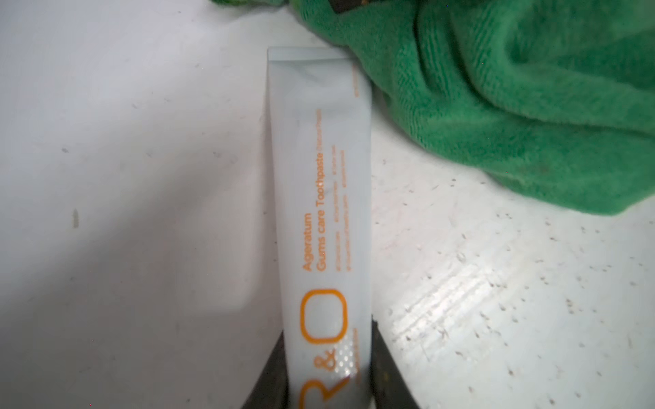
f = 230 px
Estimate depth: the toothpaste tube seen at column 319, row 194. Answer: It's about 84 millimetres away.
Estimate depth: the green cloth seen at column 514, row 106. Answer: It's about 72 millimetres away.
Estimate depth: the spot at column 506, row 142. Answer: It's about 84 millimetres away.
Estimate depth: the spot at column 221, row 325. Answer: It's about 97 millimetres away.
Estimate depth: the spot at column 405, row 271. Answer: It's about 97 millimetres away.
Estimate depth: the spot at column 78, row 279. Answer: It's about 101 millimetres away.
